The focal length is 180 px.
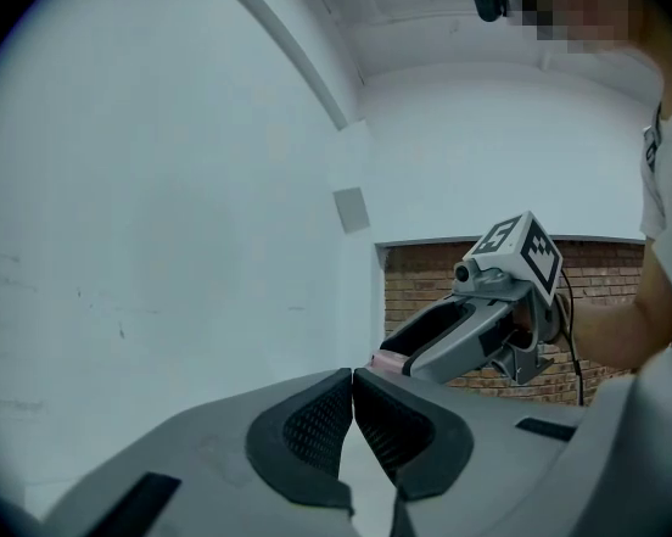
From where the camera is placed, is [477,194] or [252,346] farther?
[477,194]

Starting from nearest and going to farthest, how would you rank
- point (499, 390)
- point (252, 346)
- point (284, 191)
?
point (252, 346), point (284, 191), point (499, 390)

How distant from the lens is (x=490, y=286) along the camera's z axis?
14.3 centimetres

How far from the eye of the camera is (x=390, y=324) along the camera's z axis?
0.970 meters

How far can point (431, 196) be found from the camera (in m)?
0.841

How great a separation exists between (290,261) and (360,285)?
414 mm

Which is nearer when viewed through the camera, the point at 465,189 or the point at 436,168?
the point at 465,189

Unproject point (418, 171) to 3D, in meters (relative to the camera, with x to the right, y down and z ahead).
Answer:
(0.438, -0.537, 0.889)

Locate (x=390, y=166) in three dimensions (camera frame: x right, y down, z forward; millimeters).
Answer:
(302, -590, 961)

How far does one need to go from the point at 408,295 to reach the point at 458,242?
15.67 inches

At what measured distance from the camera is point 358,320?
0.855 metres

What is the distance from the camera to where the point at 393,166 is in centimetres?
95.3

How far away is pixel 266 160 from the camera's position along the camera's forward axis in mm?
494

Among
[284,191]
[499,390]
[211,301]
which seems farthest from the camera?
[499,390]

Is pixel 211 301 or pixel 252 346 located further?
pixel 252 346

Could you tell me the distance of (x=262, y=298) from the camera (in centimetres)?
47.3

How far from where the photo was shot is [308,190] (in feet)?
2.282

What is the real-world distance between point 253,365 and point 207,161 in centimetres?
49.7

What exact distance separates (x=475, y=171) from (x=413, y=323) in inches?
40.84

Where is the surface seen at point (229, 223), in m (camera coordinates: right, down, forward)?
(-0.247, -0.107, 0.395)

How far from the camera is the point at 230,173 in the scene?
393 mm

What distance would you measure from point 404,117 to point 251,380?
1553 millimetres

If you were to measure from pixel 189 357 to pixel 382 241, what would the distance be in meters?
0.878
